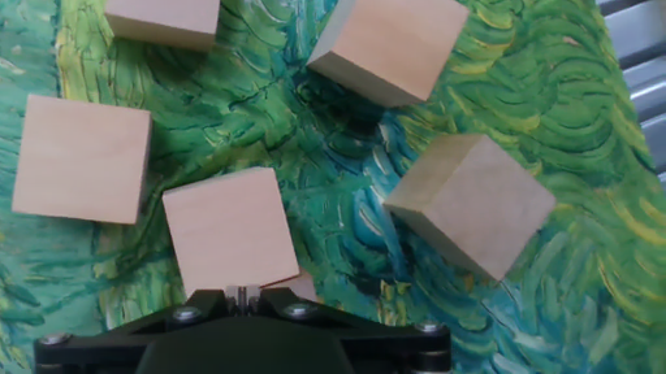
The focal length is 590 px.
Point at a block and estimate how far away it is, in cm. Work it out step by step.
Pixel: (467, 199)
Opposite edges: (420, 158), (523, 245)
Size in the image = sqrt((523 - 420)^2 + (245 - 158)^2) = 135 px
Real size: about 7.7 cm
Depth = focal length * real size / size in the image = 590 * 7.7 / 135 = 33.7 cm
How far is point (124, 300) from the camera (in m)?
0.348
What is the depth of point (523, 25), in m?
0.391
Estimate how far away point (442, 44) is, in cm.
32.2
